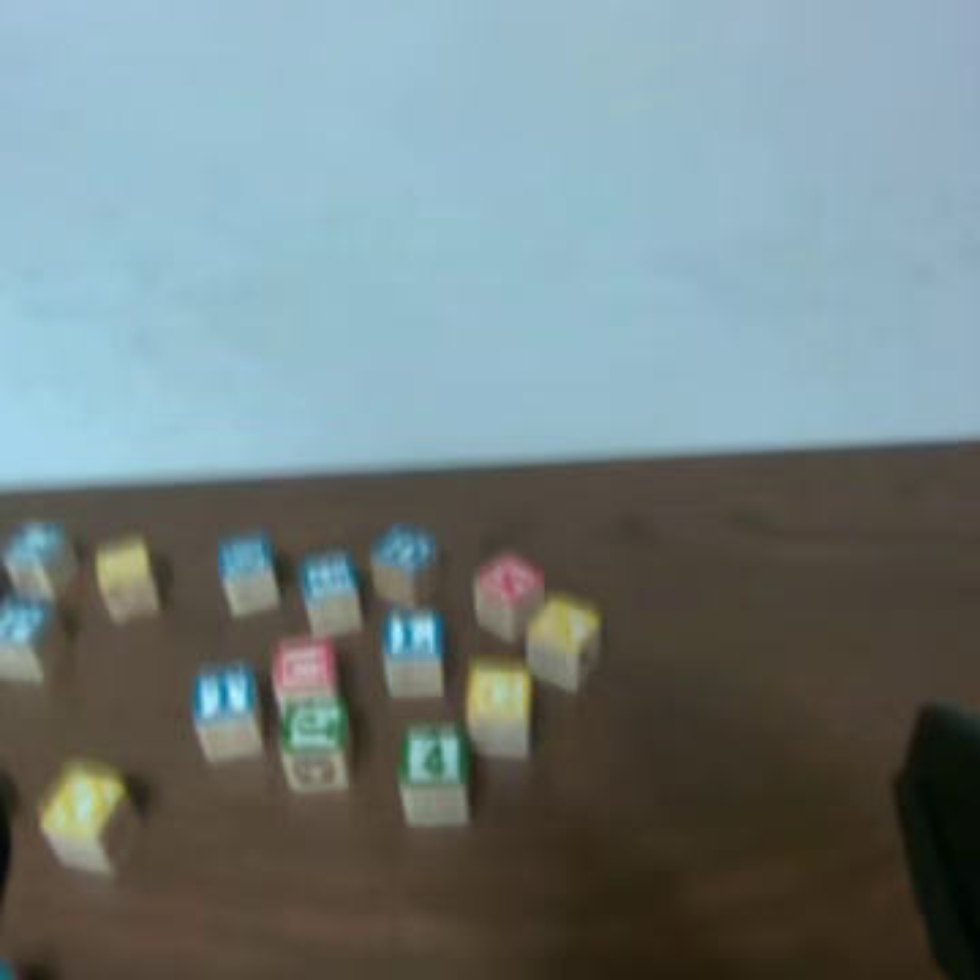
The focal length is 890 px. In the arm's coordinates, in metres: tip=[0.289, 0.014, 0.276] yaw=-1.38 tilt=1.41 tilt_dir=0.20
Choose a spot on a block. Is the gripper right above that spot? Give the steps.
Block: at (431, 763)
Where the gripper would land: below the picture
Offset right in the picture: about -0.015 m
Offset up in the picture: about 0.212 m
Picture right, in the arm's axes = (cos(yaw), sin(yaw)) = (cos(-1.38), sin(-1.38)) = (0.190, -0.982)
Picture up, in the arm's axes = (-sin(yaw), cos(yaw)) = (0.982, 0.190)
Move = offset right * picture right + offset up * picture up = -0.015 * (0.190, -0.982) + 0.212 * (0.982, 0.190) = (0.205, 0.055) m
Goal = tip + move = (0.289, 0.014) + (0.205, 0.055) = (0.494, 0.069) m
Length of the move = sqrt(0.205^2 + 0.055^2) = 0.212 m
Lined up (within 0.02 m)? 0.212 >= 0.02, so no
